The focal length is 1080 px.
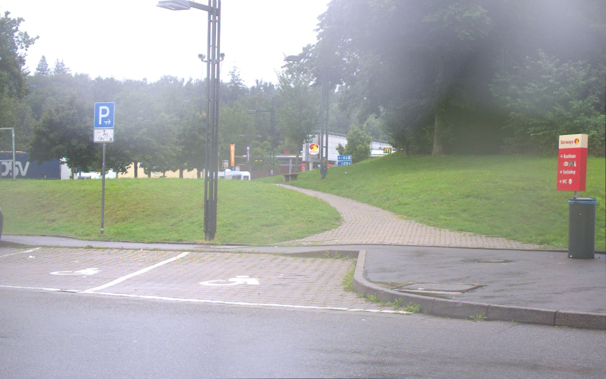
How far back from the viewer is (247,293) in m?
14.3

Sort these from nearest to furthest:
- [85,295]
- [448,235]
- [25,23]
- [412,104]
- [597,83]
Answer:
[85,295]
[448,235]
[597,83]
[412,104]
[25,23]

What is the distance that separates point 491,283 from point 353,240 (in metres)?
8.42

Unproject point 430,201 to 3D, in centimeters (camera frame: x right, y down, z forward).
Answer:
(357, 45, 2982)

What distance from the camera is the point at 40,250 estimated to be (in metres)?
22.1

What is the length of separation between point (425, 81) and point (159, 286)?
37.5 meters

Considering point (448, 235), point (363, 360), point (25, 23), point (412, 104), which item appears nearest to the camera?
point (363, 360)

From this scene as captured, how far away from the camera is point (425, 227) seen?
24.3 meters

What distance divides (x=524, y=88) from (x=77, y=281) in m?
28.6

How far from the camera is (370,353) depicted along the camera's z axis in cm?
927

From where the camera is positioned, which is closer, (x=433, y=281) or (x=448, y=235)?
(x=433, y=281)

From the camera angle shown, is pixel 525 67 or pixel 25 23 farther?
pixel 25 23

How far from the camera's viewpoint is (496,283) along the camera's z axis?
1369cm

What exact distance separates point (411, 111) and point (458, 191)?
20.4 m

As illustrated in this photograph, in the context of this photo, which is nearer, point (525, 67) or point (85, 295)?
point (85, 295)

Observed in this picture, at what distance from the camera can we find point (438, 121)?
5111 cm

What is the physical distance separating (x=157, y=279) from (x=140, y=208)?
12339 millimetres

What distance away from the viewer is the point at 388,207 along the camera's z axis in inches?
1223

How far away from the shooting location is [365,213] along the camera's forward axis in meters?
28.2

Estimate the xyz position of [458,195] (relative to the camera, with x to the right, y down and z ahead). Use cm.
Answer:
(434, 25, 2990)

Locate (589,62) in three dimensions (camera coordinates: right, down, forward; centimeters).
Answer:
(1074, -454, 4023)

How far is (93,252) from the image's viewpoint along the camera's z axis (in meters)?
21.5

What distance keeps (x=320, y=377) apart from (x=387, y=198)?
84.9 ft
